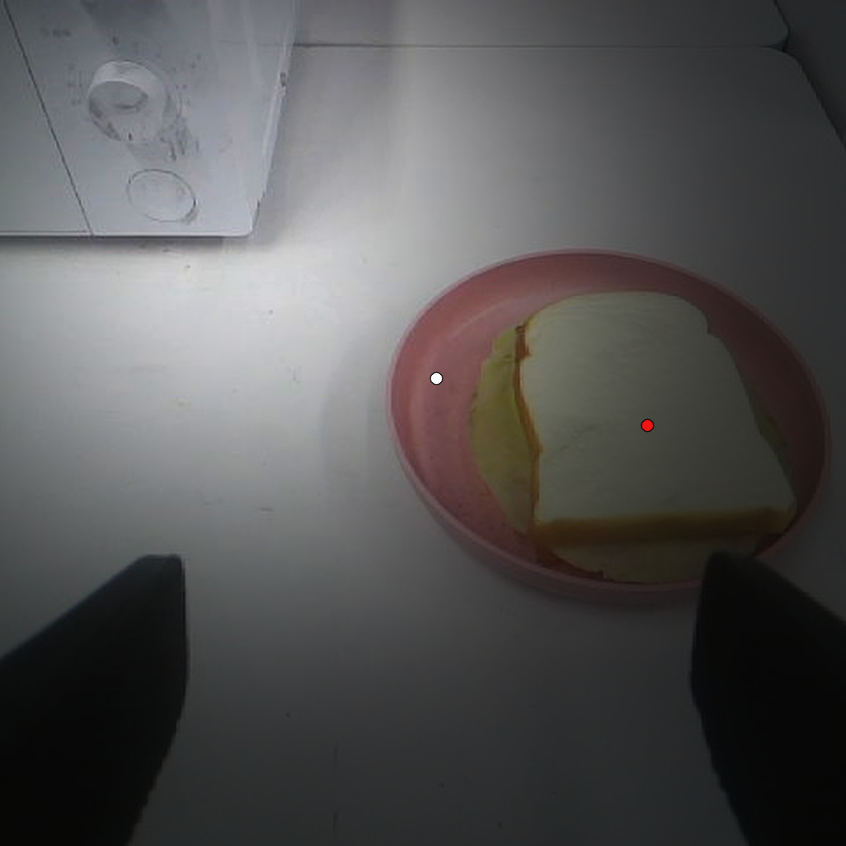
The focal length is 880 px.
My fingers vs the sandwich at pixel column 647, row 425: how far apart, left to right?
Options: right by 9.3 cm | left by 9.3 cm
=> right by 9.3 cm
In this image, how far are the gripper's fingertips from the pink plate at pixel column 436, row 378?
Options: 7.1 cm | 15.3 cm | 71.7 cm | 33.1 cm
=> 33.1 cm
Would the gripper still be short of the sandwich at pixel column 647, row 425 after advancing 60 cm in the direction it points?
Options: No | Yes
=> No
